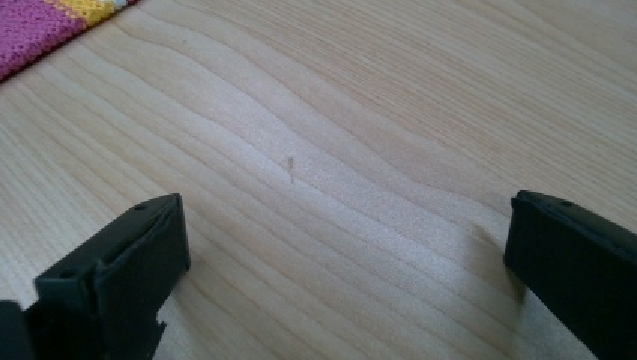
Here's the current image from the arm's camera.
I need to know: is point (334, 156) nearer the camera than point (347, 23) is? Return JSON. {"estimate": true}
Please tell me whether point (621, 36) or point (114, 198) is farther from the camera. Return JSON. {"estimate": "point (621, 36)"}
The sweater at (38, 26) or point (50, 155), which one's closer? Return JSON. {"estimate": "point (50, 155)"}
Not the pixel distance, the real one: how far is point (347, 23) from the sweater at (38, 26) (inches)? Return JSON. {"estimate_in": 5.1}
Camera distance of point (51, 38) (inches)? Return JSON. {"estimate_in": 5.2}
Give me the depth of point (460, 146). In inches, please. Return JSON. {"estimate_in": 4.5}
